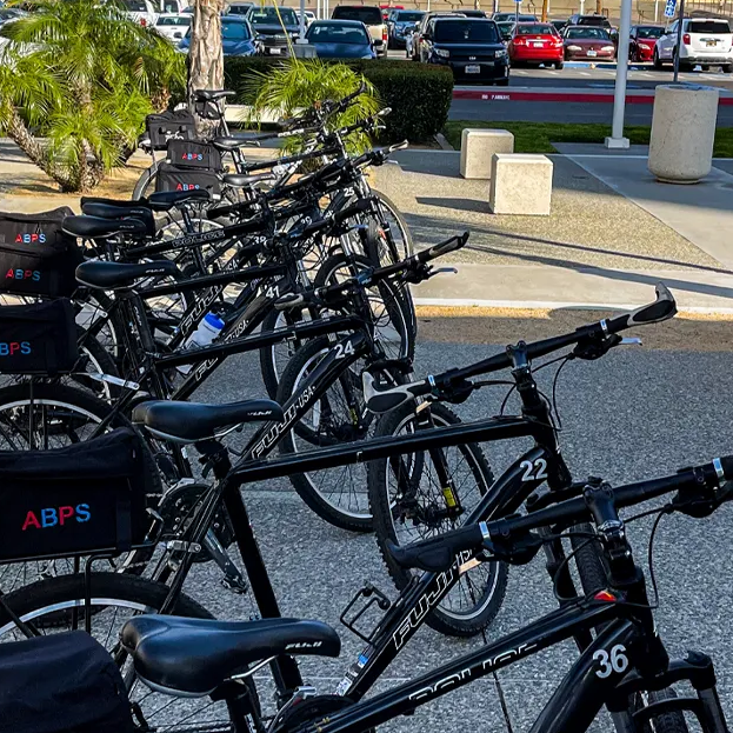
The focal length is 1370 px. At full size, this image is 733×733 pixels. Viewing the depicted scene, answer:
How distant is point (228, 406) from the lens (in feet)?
11.1

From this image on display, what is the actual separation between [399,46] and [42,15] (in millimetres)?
33071

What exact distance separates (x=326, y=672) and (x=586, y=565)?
1.12 metres

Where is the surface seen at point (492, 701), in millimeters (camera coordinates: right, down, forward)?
(370, 984, 4005)

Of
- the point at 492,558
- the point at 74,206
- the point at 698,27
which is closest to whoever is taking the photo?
the point at 492,558

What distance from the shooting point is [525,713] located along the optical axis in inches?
156

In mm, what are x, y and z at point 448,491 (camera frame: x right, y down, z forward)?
(254, 385, 4240)

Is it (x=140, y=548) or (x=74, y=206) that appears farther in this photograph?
(x=74, y=206)

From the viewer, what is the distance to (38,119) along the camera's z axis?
13.7 m

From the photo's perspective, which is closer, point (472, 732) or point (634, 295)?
point (472, 732)

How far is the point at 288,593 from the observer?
4.72 m

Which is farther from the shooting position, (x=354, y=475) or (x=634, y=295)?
(x=634, y=295)

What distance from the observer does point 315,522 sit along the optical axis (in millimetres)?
5387

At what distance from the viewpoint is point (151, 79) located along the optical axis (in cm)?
1512

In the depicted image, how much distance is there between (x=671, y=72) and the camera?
4162 cm

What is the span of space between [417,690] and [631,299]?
7565 millimetres

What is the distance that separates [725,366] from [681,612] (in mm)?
3482

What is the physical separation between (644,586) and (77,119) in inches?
468

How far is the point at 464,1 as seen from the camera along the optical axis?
72.4 meters

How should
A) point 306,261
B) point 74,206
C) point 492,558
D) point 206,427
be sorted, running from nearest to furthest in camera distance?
point 492,558 < point 206,427 < point 306,261 < point 74,206

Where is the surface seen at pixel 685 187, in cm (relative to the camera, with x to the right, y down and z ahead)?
(350, -196, 1546)

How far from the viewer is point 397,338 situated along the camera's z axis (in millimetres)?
5849

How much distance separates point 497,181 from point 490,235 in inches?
47.7
